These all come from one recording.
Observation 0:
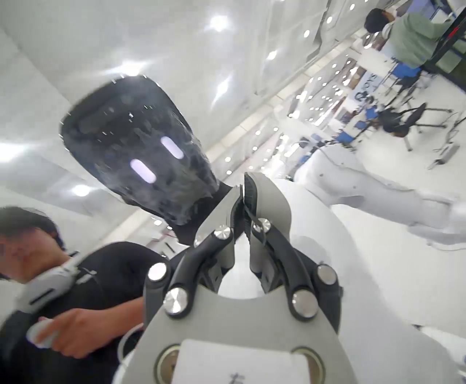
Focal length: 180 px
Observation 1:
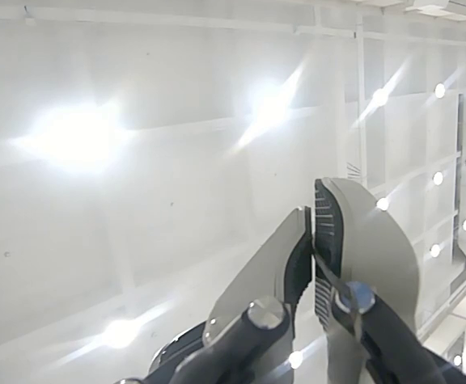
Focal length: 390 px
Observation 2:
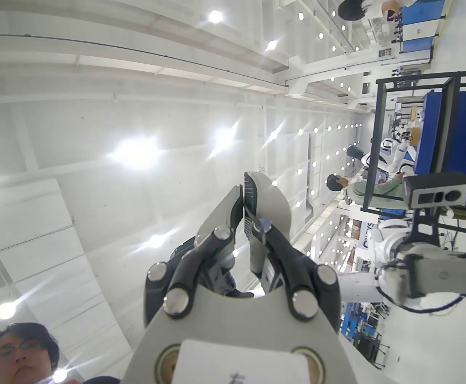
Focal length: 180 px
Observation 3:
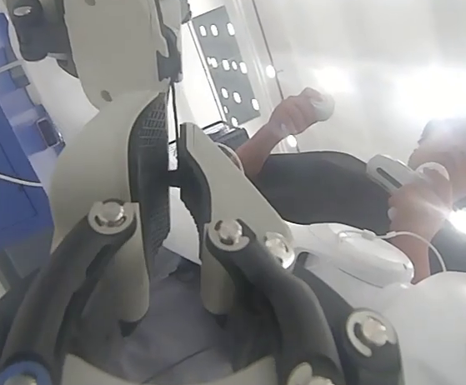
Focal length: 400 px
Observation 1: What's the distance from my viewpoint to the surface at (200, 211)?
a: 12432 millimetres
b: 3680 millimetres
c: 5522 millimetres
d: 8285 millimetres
b
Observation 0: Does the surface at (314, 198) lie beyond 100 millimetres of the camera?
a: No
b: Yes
b
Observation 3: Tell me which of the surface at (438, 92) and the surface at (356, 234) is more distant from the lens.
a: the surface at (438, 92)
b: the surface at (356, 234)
a
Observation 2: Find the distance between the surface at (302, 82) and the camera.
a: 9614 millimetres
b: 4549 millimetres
b
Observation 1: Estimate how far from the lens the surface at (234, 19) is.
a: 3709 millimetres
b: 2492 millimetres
a
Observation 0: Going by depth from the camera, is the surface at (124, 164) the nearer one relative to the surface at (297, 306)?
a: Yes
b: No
b
